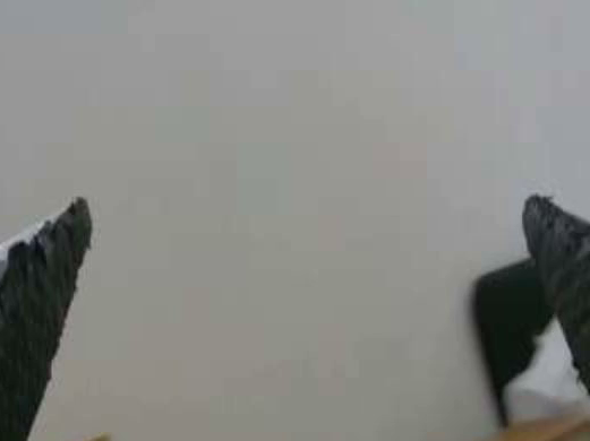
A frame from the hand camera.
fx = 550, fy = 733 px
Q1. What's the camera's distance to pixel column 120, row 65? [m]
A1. 2.00m

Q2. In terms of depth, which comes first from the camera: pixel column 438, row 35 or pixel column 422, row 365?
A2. pixel column 422, row 365

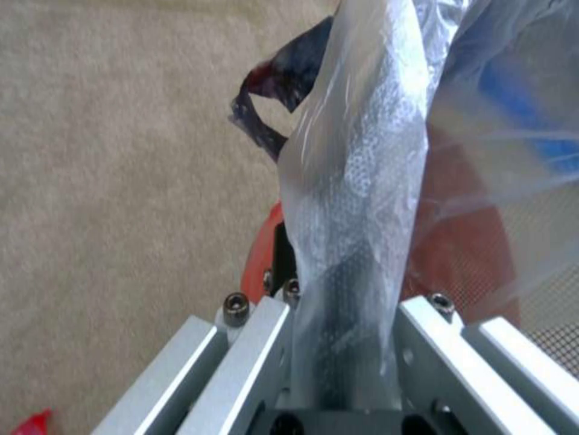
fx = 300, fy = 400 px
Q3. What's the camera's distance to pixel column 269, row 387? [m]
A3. 0.08m

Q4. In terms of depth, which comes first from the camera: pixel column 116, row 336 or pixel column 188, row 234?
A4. pixel column 116, row 336

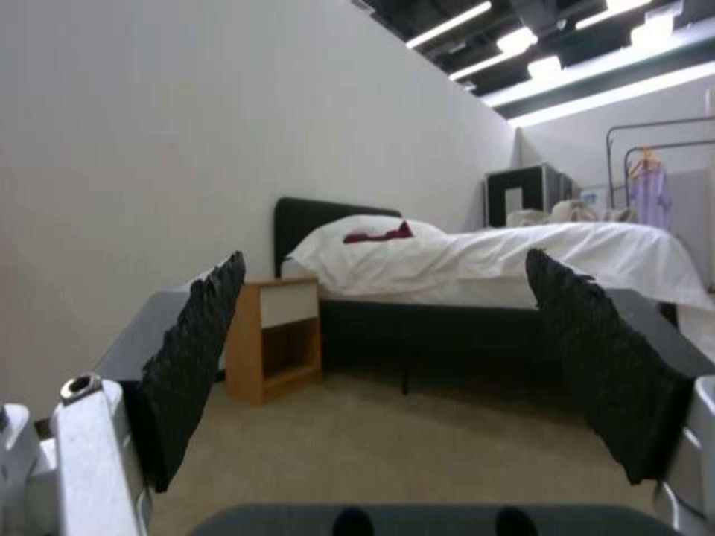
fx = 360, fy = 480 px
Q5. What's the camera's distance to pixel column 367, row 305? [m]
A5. 1.85m

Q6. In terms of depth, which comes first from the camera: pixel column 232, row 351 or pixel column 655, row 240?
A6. pixel column 655, row 240

